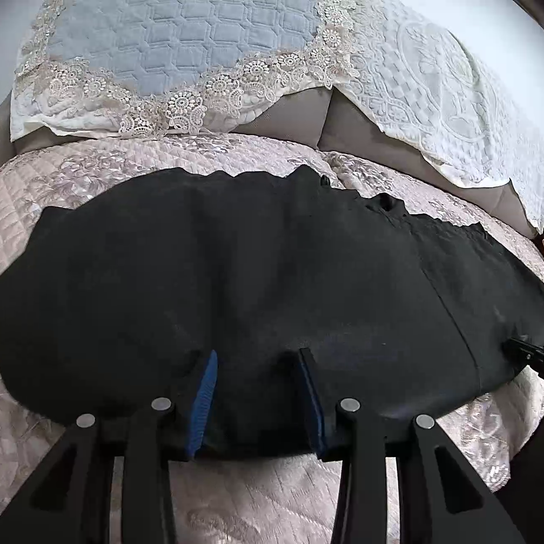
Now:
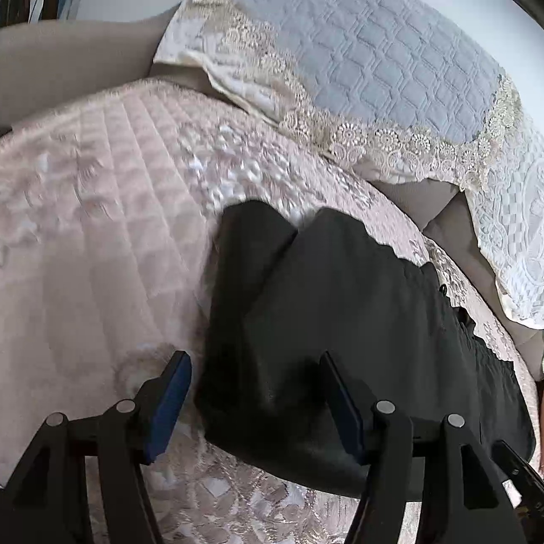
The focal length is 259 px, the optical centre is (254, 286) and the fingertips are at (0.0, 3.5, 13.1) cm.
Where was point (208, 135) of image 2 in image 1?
[49, 178]
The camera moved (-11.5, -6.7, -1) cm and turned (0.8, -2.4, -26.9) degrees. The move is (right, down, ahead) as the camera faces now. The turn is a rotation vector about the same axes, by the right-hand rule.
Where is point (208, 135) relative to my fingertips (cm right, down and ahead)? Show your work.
Match in image 1: (49, 178)
Lens distortion: too large to triangulate
Estimated depth ≈ 26.1 cm
Right of the camera ≈ -5.4 cm
Down from the camera ≈ -17.6 cm
Offset = (right, down, depth) - fingertips = (-5.4, -17.6, 26.1) - (0.0, 3.5, 13.1) = (-5.4, -21.1, 13.0) cm
Would closing now pinch that exact spot? no
